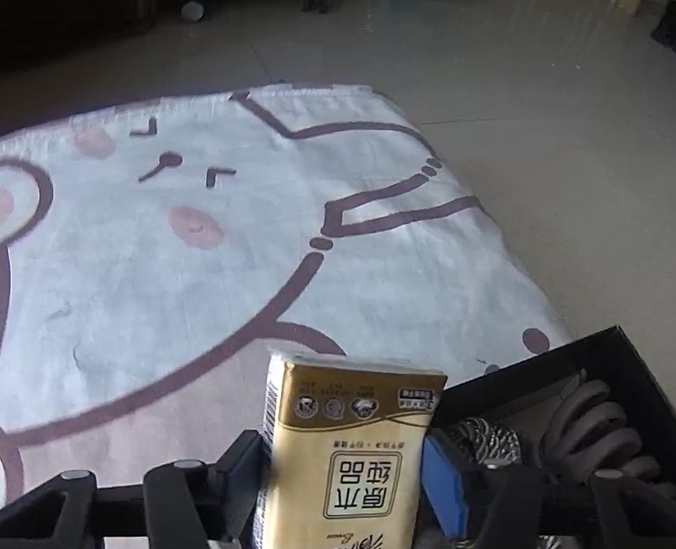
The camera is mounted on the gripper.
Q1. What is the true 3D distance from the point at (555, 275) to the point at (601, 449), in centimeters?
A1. 42.4

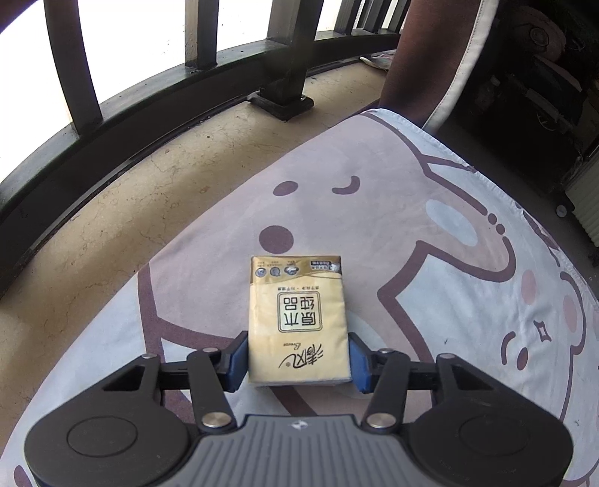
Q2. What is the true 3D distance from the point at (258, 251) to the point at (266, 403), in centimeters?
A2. 10.0

